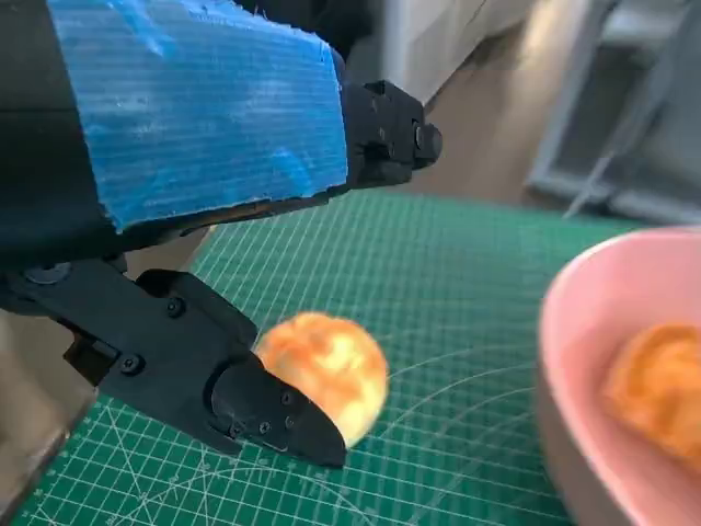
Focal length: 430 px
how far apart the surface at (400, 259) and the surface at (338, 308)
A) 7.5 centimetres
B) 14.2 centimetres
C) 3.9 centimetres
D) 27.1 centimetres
A
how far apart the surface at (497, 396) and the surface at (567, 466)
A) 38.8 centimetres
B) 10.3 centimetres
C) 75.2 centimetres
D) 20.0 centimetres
B
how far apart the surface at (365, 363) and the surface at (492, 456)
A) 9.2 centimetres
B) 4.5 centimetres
A
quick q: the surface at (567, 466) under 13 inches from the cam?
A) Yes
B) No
A
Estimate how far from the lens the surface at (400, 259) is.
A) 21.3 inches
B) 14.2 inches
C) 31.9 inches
B
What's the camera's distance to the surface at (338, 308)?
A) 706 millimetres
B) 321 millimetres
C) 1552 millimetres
B
